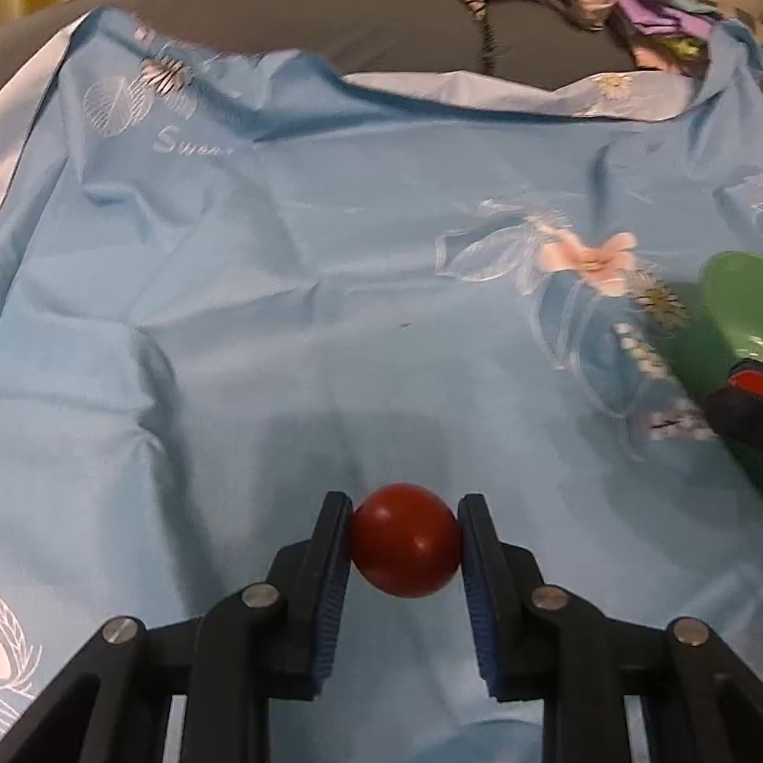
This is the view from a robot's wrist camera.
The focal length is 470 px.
Prompt: Find the true width of the red tomato at (402, 533). Round it.
Response: About 1 inch.

Prompt: What's the distance from my viewpoint to the blue flowered cloth? Round it.
Response: About 10 inches.

Prompt: how far between the green bowl at (748, 308) and the blue flowered cloth at (231, 290)
Round it.
Response: About 15 inches.

Prompt: Quick one: depth of the green bowl? Round it.
Response: About 12 inches.

